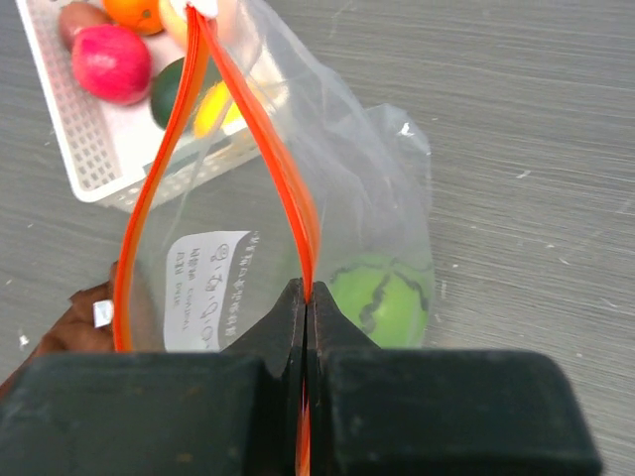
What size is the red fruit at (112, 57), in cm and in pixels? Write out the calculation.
Physical span ≈ 7.5 cm
Edge pixels: (102, 99), (120, 27)
Span in pixels = sqrt((120 - 102)^2 + (99 - 27)^2) = 74 px
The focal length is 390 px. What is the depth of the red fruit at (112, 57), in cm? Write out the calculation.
Depth = focal length * physical span / span in pixels = 390 * 7.5 / 74 = 39.5 cm
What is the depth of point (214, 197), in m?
0.41
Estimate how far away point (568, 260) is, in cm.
34.8
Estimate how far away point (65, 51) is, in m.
0.44
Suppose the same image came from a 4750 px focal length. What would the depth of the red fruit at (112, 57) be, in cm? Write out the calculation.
Depth = focal length * physical span / span in pixels = 4750 * 7.5 / 74 = 481.4 cm
